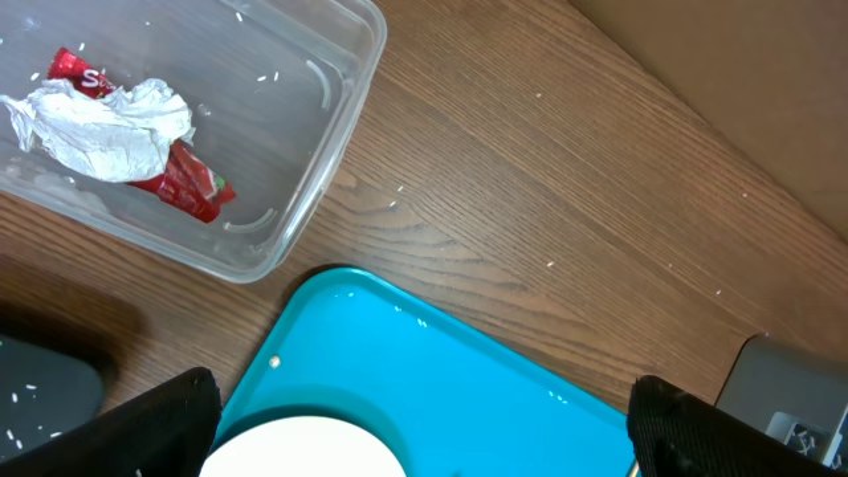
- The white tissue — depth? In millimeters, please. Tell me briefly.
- Depth: 264 millimetres.
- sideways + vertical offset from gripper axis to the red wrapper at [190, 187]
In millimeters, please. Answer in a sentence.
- To line the gripper up with the red wrapper at [190, 187] in its own frame, it should move 164 millimetres to the left and 26 millimetres down.
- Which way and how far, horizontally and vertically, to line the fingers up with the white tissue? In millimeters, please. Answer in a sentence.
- Translate 197 millimetres to the left and 15 millimetres up.
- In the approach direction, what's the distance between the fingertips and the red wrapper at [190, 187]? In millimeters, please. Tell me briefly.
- The red wrapper at [190, 187]: 212 millimetres.
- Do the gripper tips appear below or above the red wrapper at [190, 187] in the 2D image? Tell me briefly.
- In the 2D image, the gripper tips are below the red wrapper at [190, 187].
